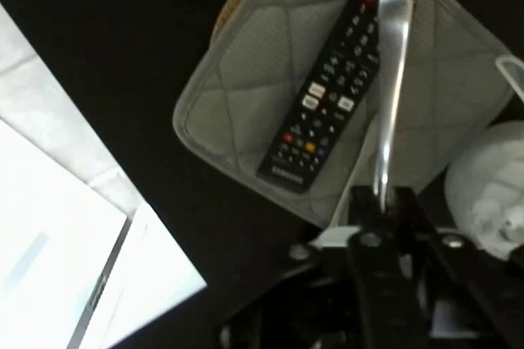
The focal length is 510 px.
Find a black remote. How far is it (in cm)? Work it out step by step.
Location: (341, 78)
Edges: (309, 72), (360, 99)
Size in pixels = √((360 - 309)² + (99 - 72)²) = 58 px
Real size ≈ 4.2 cm
Depth = focal length × real size / size in pixels = 510 × 4.2 / 58 = 36.9 cm
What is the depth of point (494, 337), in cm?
9.0
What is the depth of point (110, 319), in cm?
91.0
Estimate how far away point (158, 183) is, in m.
0.422
